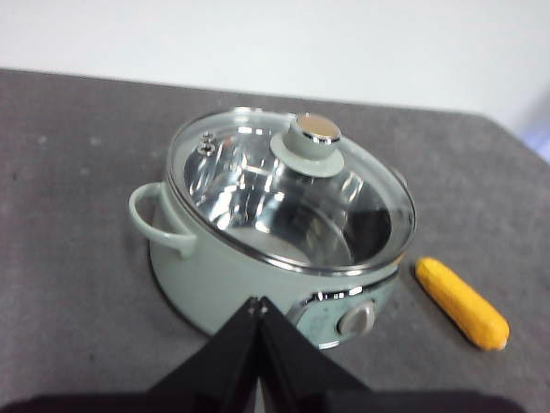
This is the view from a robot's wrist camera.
Where should a text box go to avoid covering the orange-yellow toy corn, right or left? left
If the picture were mirrored horizontally, on which side of the orange-yellow toy corn would the lid show up, right or left? right
If you slide a sheet of paper up over the printed photo from its bottom edge, which of the lid or the orange-yellow toy corn gets hidden first? the orange-yellow toy corn
